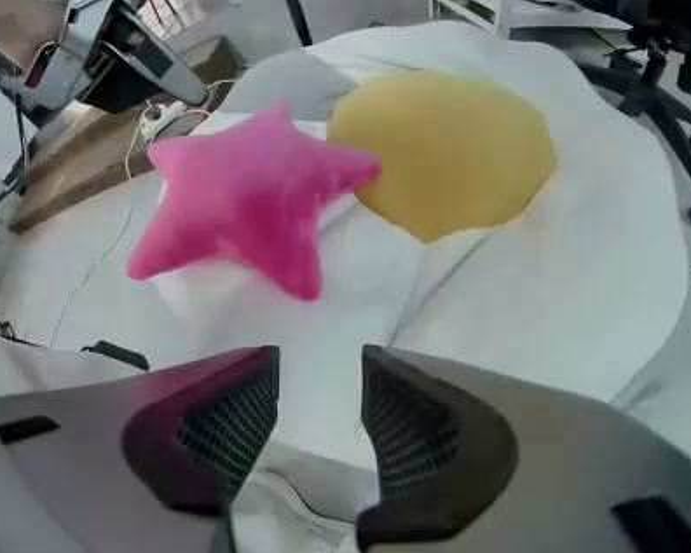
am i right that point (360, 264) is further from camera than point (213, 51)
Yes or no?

no

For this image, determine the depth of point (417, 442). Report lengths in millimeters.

85 mm

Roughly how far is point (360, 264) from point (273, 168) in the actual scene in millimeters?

177 mm

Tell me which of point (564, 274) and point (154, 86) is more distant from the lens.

point (564, 274)

